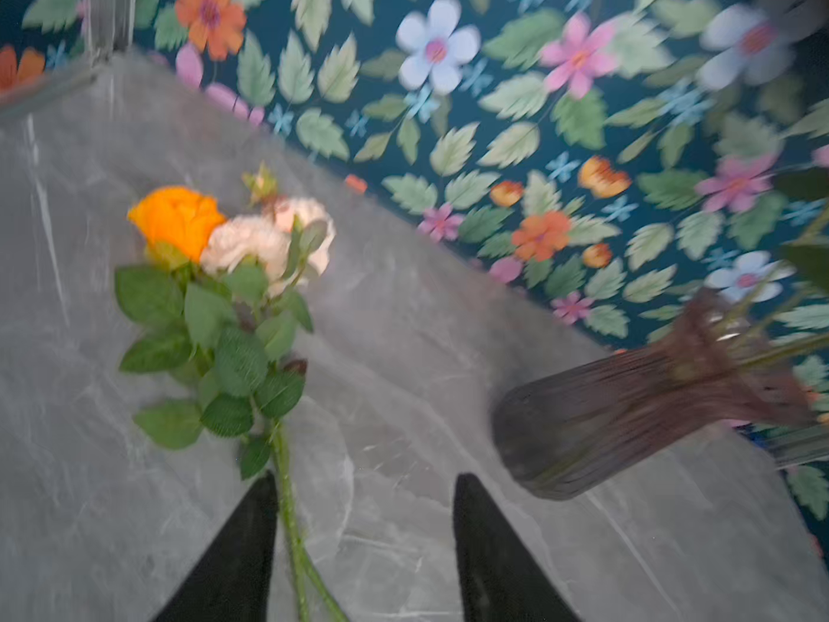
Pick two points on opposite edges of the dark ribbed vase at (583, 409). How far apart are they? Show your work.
Physical span ≈ 20.9 cm
Edge pixels: (494, 438), (735, 362)
Span in pixels = √((735 − 494)² + (438 − 362)²) = 253 px
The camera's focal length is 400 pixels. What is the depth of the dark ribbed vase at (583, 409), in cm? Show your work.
Depth = focal length × physical span ÷ span in pixels = 400 × 20.9 ÷ 253 = 33.0 cm
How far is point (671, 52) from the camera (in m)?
0.390
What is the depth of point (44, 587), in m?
0.207
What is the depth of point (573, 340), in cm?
58.6
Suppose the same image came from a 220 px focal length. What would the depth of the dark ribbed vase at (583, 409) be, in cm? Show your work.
Depth = focal length × physical span ÷ span in pixels = 220 × 20.9 ÷ 253 = 18.2 cm
